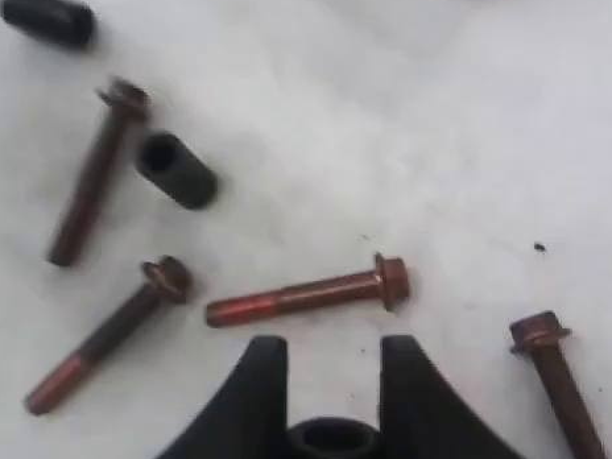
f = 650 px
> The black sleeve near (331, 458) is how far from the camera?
about 10.4 cm
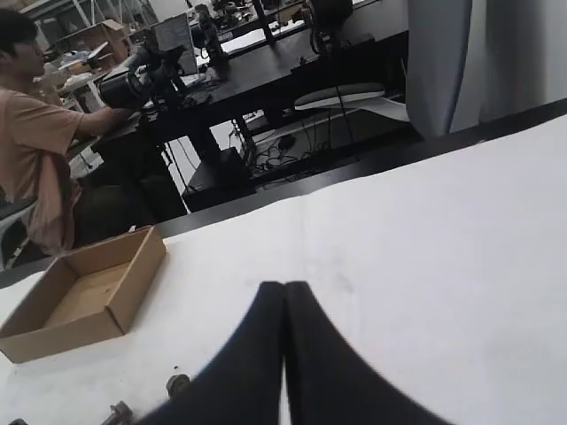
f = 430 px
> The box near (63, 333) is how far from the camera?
about 45.5 cm
